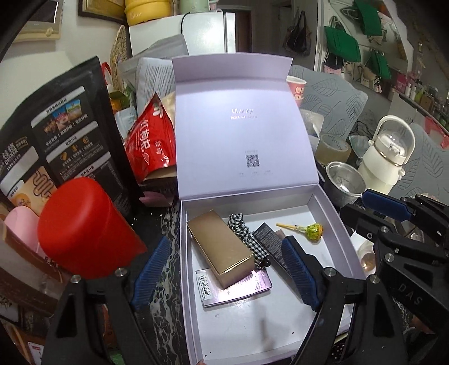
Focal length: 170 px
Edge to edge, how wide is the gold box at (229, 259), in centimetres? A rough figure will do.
Measured across, the gold box at (229, 259) comes to 5 centimetres.

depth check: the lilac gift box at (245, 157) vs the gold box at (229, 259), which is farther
Measured from the camera, the farther of the lilac gift box at (245, 157) and the gold box at (229, 259) is the lilac gift box.

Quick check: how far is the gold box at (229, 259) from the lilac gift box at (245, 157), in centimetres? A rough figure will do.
Between the gold box at (229, 259) and the lilac gift box at (245, 157), the distance is 15 centimetres.

